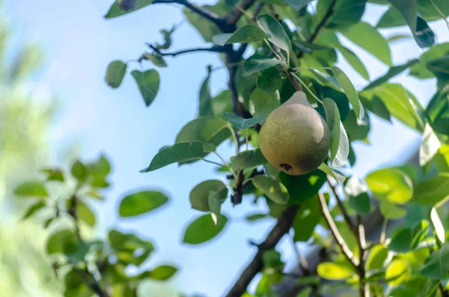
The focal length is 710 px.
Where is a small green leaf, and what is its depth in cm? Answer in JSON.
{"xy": [176, 155], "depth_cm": 64.7}
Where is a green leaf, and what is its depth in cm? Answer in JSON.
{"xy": [336, 135], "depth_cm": 59.6}
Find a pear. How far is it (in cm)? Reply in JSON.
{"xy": [295, 137], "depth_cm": 58.3}
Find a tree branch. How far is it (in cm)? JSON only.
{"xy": [187, 51], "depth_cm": 77.2}
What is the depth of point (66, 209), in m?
1.083
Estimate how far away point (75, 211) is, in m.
1.090
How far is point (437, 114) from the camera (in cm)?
80.0
